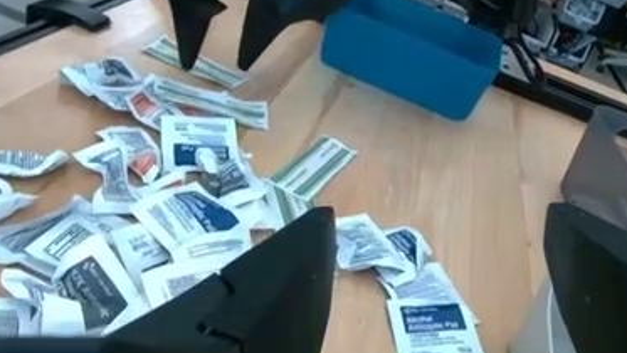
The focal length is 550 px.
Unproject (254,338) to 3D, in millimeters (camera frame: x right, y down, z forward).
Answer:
(-6, 18, 65)

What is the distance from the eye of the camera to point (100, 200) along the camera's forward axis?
332 mm

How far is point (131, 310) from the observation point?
0.280 meters

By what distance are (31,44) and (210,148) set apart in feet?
0.589

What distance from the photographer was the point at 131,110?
40.5 cm

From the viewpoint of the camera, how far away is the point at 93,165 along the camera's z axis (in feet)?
1.162

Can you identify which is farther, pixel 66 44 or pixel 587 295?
pixel 66 44

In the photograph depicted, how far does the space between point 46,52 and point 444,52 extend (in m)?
0.344

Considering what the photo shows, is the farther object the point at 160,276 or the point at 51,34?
the point at 51,34

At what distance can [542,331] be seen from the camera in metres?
0.276

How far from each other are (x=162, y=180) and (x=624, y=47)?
3.752 meters

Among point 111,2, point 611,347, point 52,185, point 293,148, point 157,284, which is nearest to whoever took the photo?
point 611,347

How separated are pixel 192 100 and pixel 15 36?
0.495ft

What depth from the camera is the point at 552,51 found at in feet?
6.899

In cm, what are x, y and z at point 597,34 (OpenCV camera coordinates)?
(113.7, -56.6, 200.4)

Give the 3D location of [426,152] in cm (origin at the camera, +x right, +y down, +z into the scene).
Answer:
(10.3, -2.2, 48.6)

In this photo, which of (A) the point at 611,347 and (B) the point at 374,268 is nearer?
(A) the point at 611,347

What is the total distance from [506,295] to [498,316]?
0.023 metres

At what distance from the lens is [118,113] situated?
0.410 m

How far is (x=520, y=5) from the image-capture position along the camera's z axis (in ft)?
1.957

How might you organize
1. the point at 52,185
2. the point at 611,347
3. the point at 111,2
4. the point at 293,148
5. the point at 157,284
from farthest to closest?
the point at 111,2
the point at 293,148
the point at 52,185
the point at 157,284
the point at 611,347

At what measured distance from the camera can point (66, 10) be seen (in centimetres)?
49.2

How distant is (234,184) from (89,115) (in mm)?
118
